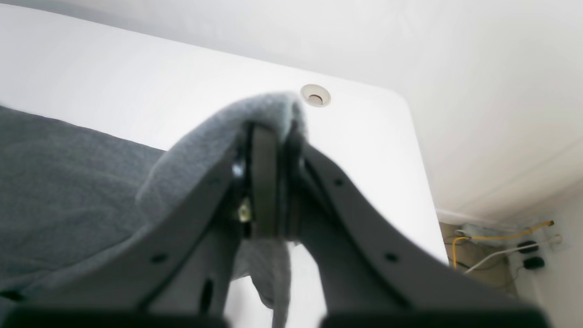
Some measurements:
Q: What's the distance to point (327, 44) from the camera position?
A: Roughly 0.645 metres from the viewpoint.
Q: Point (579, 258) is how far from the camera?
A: Depth: 1.117 metres.
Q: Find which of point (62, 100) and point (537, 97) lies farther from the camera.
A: Point (537, 97) is further.
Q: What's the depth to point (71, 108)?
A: Maybe 0.431 metres.
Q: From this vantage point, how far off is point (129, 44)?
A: Roughly 0.541 metres.
